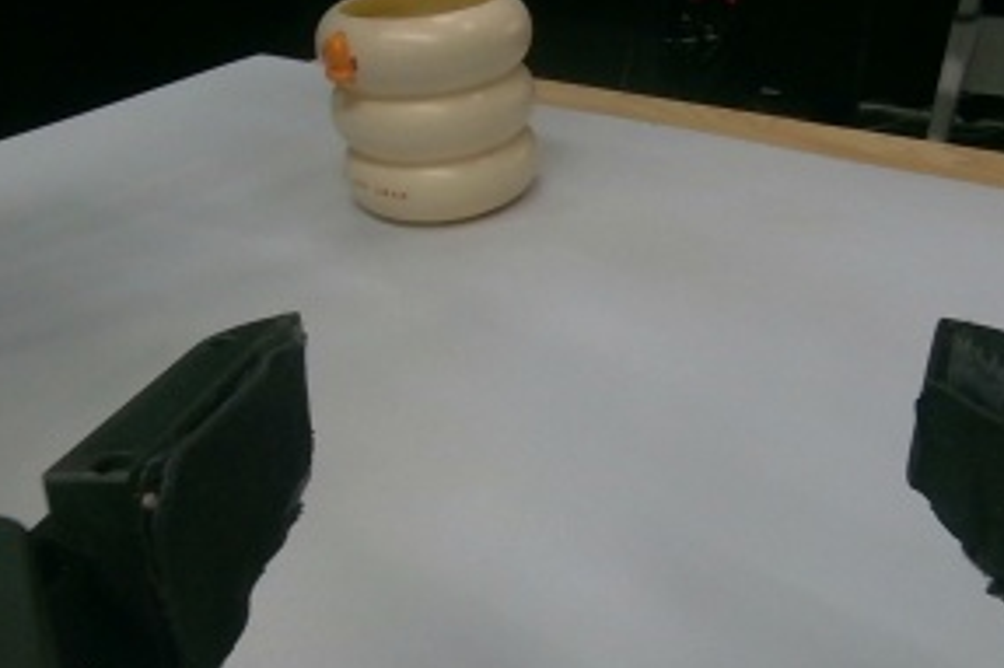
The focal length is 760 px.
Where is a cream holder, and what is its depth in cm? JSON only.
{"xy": [425, 43], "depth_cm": 32.9}
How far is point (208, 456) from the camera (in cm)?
7.1
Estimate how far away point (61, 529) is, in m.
0.07
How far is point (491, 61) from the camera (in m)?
0.34
